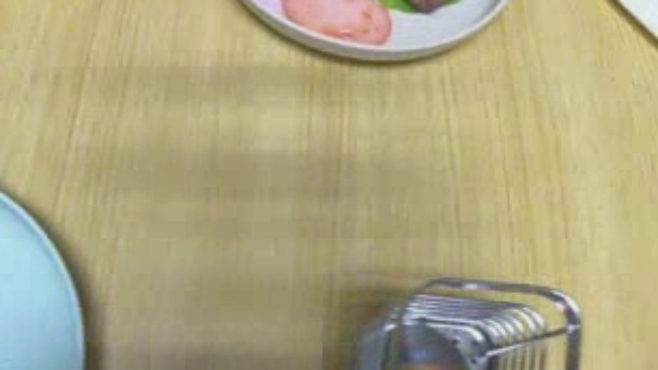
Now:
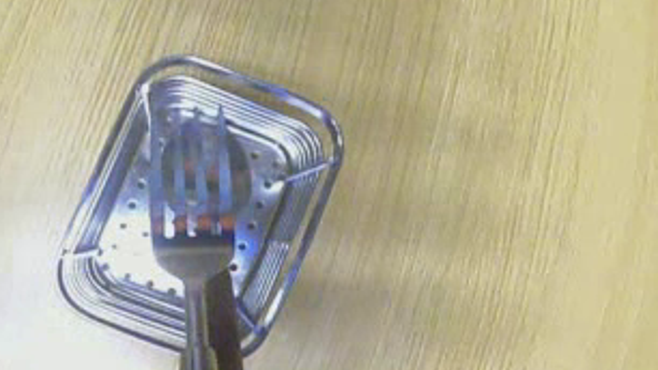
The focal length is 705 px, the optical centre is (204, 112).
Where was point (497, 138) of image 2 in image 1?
[643, 267]
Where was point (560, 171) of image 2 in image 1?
out of view
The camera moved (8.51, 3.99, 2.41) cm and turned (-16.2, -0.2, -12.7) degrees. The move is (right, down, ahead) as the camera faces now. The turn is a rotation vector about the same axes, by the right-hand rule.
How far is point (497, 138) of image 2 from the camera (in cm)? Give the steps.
In image 1: (643, 267)
Lens distortion: too large to triangulate
Estimated depth ≈ 33.1 cm
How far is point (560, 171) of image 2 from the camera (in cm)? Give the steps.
In image 1: out of view, so can't triangulate
Estimated depth ≈ 32.8 cm
